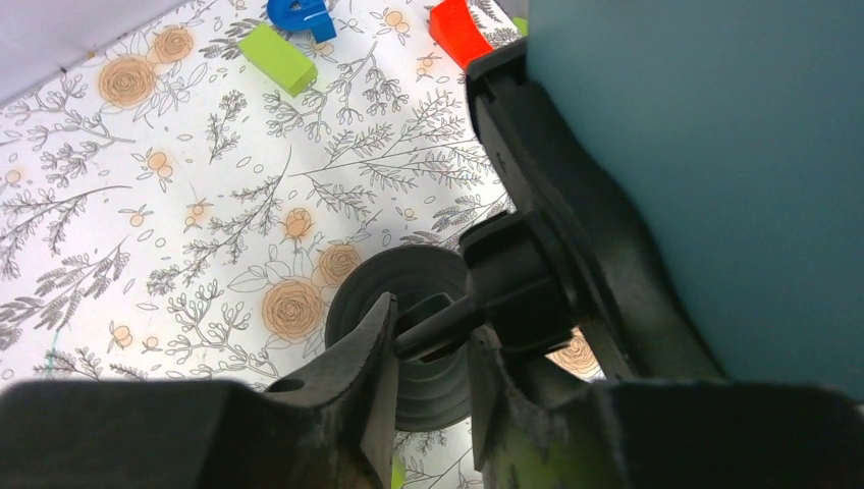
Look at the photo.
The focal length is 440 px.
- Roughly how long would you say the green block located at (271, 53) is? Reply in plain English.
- The longest visible dimension of the green block located at (271, 53) is 2.1 in.
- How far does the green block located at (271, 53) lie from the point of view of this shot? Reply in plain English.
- The green block located at (271, 53) lies at roughly 11.9 in from the camera.
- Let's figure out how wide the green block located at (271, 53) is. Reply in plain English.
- Side to side, the width of the green block located at (271, 53) is about 1.1 in.
